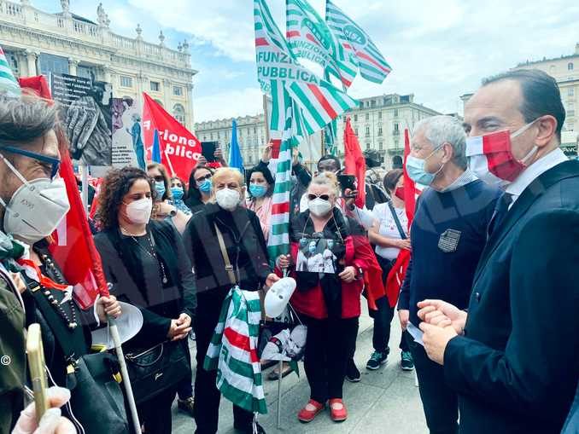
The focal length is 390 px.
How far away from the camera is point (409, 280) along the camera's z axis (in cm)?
270

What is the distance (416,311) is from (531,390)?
4.42 feet

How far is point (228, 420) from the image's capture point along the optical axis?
326 cm

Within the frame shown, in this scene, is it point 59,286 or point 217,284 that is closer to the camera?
point 59,286

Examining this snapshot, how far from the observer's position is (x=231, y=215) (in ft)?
10.4

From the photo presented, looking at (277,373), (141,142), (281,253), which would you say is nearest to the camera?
(281,253)

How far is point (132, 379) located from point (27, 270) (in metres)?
1.16

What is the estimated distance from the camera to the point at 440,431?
2254 mm

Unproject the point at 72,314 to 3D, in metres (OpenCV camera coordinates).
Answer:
(-0.90, 0.40, 1.60)

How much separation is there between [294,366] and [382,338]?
1.37 meters

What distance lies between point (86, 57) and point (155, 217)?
5346cm

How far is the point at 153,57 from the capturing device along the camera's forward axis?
180ft

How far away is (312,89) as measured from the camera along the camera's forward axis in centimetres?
344

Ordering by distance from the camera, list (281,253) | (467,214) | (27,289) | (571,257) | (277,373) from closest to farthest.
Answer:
(571,257)
(27,289)
(467,214)
(281,253)
(277,373)

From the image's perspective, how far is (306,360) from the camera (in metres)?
3.33

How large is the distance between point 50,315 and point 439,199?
214 centimetres

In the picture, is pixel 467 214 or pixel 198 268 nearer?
pixel 467 214

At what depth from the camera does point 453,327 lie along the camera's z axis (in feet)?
4.75

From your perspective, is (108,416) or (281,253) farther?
(281,253)

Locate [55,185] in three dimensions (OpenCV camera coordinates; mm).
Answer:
(-985, -133, 1620)

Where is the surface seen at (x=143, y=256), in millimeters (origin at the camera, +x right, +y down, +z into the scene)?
(-971, 261, 2557)

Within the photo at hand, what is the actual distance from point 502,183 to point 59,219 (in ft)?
6.04

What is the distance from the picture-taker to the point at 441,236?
2.26 m
